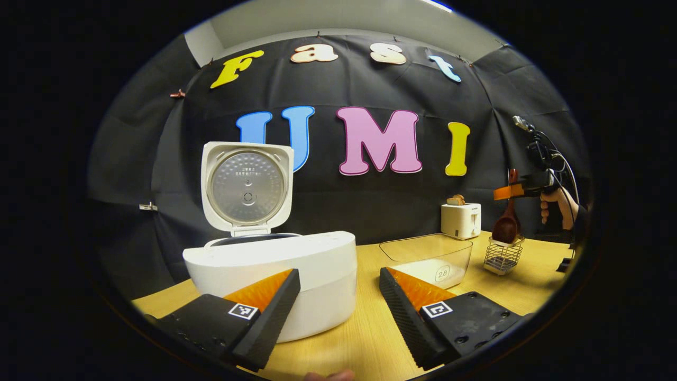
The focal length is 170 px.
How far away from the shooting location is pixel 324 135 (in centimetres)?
58.4

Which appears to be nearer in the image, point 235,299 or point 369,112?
point 235,299

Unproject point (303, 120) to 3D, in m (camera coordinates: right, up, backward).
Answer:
(-0.134, 0.319, -0.563)

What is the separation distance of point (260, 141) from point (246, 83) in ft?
1.204

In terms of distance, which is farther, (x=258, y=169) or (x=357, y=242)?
(x=357, y=242)

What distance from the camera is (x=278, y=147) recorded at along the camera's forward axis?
1.283ft

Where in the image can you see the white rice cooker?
(317,289)

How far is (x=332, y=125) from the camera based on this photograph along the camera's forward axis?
22.78 inches

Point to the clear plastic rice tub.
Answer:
(428,256)

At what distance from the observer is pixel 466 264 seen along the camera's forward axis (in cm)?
26.3

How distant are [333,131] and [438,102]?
494 millimetres

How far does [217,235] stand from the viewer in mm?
620

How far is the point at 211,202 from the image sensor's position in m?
0.314

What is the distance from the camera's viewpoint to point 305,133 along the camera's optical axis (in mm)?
573

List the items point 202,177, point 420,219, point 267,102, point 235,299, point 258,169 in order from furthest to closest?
1. point 420,219
2. point 267,102
3. point 258,169
4. point 202,177
5. point 235,299

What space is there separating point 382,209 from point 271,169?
1.525 feet

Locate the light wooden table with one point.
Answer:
(365, 328)

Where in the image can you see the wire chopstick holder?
(503, 255)

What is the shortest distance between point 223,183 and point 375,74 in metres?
0.753

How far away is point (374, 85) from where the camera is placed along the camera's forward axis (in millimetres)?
564

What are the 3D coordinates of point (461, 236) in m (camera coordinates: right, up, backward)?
(0.507, -0.188, -0.556)
